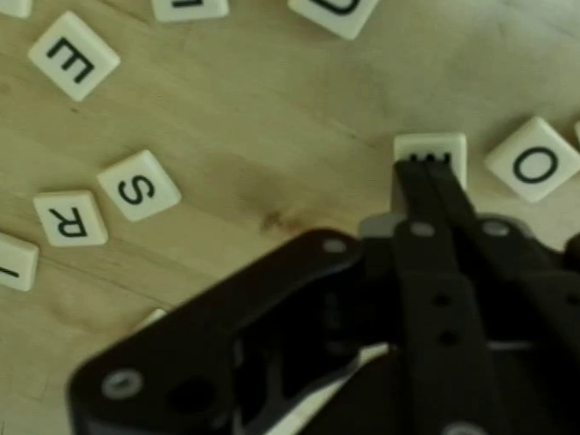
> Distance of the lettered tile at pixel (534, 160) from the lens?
It's about 168 millimeters away.
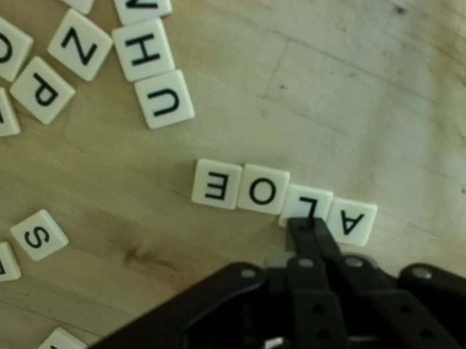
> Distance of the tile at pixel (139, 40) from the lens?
It's about 149 millimeters away.
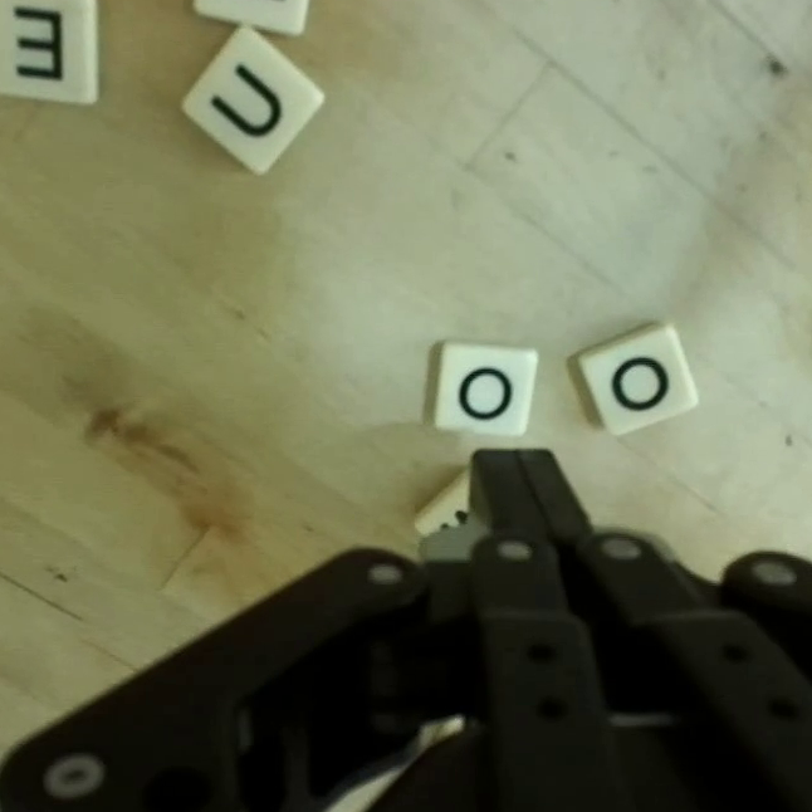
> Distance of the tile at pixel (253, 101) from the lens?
It's about 162 millimeters away.
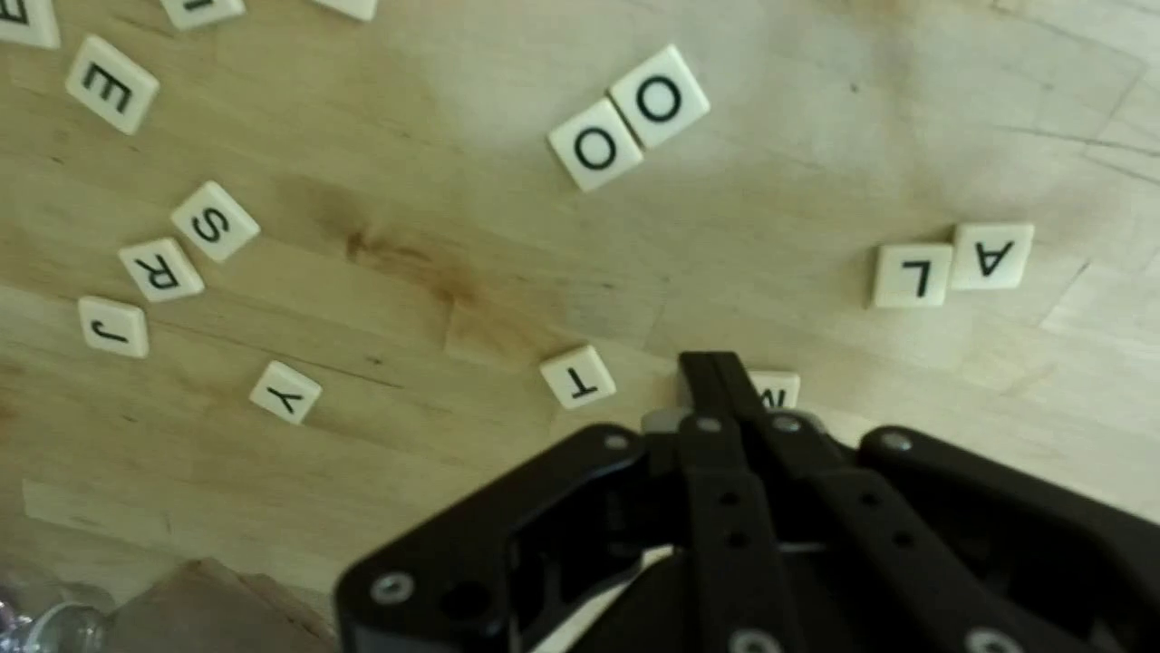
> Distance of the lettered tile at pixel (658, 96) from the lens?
It's about 166 millimeters away.
